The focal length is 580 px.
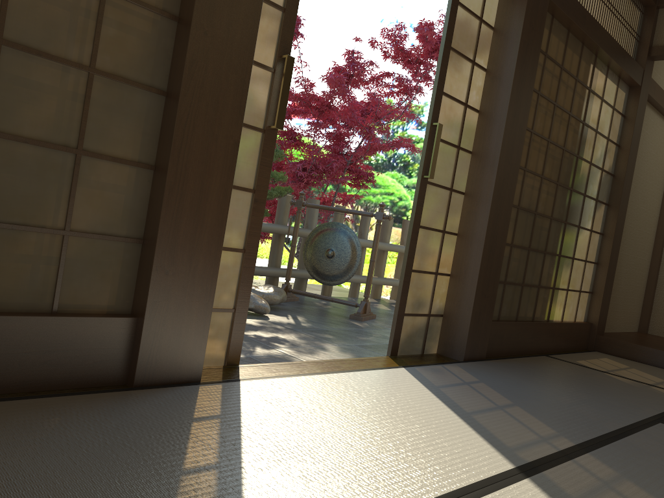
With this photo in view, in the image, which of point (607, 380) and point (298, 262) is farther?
point (298, 262)

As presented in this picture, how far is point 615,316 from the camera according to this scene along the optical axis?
208 inches

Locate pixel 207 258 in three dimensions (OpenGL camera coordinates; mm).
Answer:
(-439, -33, -2021)

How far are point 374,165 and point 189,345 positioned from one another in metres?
8.53

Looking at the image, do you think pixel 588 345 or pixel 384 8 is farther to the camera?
pixel 384 8

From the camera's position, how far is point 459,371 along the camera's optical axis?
9.91 ft

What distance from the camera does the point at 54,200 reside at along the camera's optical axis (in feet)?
5.66

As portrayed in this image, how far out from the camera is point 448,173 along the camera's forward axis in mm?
3332

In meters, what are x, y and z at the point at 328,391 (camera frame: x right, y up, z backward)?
(-0.01, -0.55, -2.21)

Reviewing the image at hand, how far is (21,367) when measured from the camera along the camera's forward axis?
5.51 feet

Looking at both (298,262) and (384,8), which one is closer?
(298,262)

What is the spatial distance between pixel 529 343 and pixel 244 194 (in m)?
2.59

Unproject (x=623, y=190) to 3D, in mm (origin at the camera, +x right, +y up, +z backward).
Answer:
(2424, 488, -4782)

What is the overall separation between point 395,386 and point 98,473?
4.73ft

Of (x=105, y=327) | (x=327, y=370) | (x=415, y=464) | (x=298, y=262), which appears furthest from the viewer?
(x=298, y=262)

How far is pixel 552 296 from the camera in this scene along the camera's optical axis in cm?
430

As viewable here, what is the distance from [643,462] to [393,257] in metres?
8.48

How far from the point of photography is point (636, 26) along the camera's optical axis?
4717mm

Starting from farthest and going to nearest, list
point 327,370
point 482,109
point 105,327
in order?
point 482,109
point 327,370
point 105,327

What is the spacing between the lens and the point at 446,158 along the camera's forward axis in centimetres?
330

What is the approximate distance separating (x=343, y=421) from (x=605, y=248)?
12.2 ft

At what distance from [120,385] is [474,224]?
7.28ft

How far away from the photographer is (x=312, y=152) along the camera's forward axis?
6908 mm
